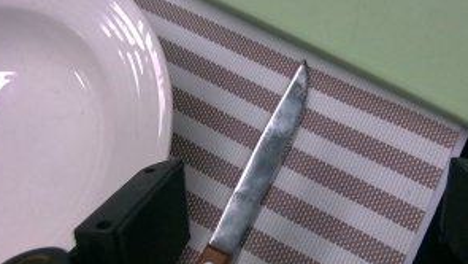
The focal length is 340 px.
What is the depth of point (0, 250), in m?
0.167
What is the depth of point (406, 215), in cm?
16.8
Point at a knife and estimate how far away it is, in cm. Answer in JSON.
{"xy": [243, 207], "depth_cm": 17.1}
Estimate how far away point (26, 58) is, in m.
0.193
